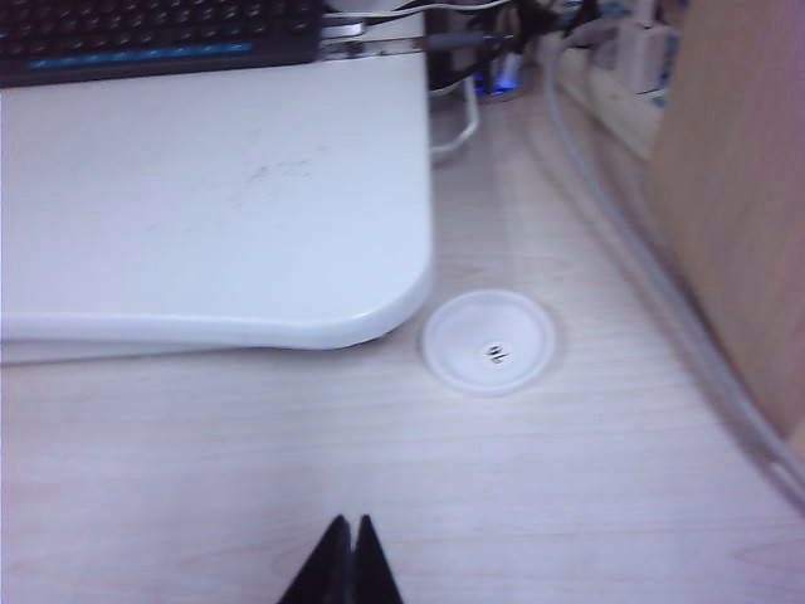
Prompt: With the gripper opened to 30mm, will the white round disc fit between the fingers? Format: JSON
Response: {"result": false}

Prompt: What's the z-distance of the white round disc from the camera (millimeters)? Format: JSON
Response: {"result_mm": 304}

